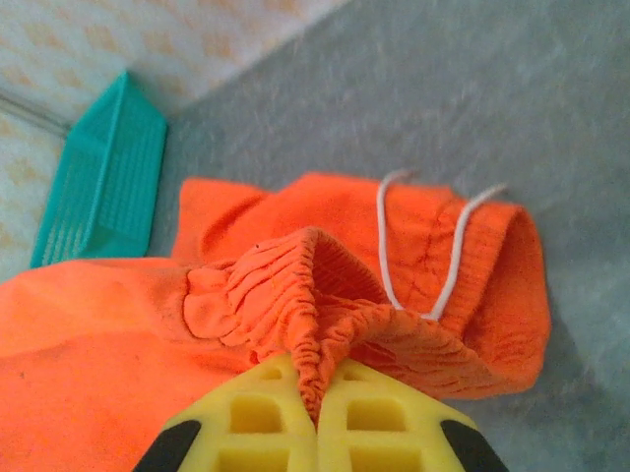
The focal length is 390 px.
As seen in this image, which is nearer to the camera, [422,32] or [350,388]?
[350,388]

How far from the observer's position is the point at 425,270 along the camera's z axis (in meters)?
0.27

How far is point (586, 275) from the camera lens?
0.764 feet

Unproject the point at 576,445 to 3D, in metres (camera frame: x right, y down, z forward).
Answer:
(0.143, 0.119, 0.212)

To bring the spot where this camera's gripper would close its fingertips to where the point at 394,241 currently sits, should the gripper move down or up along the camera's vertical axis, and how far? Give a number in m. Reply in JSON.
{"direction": "up", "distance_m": 0.029}

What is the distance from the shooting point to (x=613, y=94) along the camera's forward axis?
9.98 inches

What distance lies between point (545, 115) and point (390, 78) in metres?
0.16

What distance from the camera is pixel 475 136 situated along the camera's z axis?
30.9 centimetres

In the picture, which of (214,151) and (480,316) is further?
(214,151)

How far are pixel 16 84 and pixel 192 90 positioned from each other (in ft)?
1.11

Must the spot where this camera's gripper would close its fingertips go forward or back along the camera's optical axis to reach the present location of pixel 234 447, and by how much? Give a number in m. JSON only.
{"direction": "back", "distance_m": 0.035}

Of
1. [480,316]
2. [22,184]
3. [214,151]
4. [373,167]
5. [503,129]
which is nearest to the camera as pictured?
[480,316]

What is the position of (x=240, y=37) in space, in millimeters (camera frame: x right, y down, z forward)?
(-122, -303, 593)

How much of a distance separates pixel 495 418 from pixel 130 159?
0.61 m

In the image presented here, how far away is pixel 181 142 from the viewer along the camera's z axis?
67.3 centimetres

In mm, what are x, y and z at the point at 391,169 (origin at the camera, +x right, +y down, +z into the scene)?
(67, -58, 355)

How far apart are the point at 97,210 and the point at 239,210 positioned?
0.802 feet

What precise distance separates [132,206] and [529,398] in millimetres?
580

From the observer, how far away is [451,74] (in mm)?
344

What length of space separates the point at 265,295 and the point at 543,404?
213 mm

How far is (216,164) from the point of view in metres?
0.57

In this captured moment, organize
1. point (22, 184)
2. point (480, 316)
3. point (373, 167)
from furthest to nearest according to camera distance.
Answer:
point (22, 184)
point (373, 167)
point (480, 316)

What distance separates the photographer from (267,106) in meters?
0.53

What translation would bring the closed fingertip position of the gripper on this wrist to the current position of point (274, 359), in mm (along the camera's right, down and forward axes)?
(-10, -7, -9)

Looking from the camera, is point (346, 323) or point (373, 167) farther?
point (373, 167)

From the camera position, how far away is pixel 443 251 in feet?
0.88

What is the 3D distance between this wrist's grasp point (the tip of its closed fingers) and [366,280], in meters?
0.04
